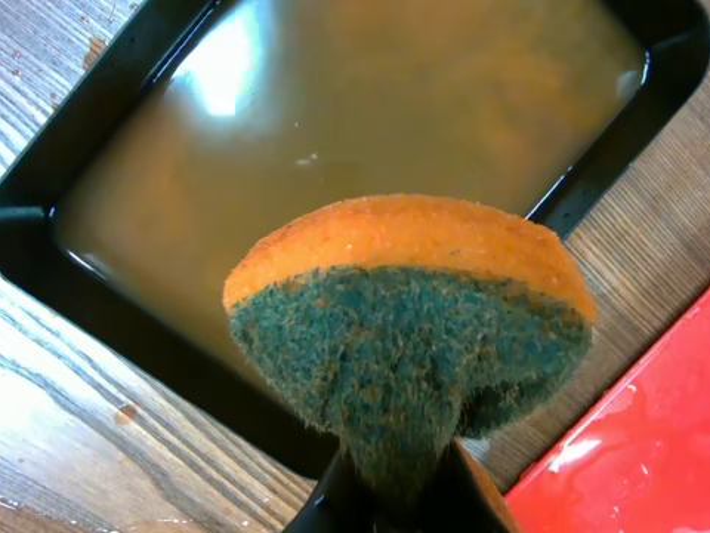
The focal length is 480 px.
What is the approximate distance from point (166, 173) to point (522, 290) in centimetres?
19.8

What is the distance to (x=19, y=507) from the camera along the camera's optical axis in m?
0.258

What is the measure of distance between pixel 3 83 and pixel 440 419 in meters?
0.246

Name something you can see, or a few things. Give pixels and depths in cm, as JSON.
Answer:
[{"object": "orange-and-green sponge", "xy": [408, 320], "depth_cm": 6.7}]

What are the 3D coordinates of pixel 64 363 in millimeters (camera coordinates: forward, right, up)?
(246, -140, -47)

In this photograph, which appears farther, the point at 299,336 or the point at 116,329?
the point at 116,329

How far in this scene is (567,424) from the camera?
26.5cm

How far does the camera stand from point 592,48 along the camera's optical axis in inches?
8.82

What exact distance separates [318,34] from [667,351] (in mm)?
251

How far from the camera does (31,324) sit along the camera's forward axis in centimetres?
24.1

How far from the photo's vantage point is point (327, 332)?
70 millimetres

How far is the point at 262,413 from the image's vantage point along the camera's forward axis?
0.769 feet

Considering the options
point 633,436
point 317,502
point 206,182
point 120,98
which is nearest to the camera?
point 317,502

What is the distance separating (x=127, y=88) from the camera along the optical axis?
8.11 inches

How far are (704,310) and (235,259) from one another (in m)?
0.257

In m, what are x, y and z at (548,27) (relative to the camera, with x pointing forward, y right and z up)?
(0.222, 0.093, 0.115)

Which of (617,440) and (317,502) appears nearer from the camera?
(317,502)

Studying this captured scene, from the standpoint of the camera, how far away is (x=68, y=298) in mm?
210
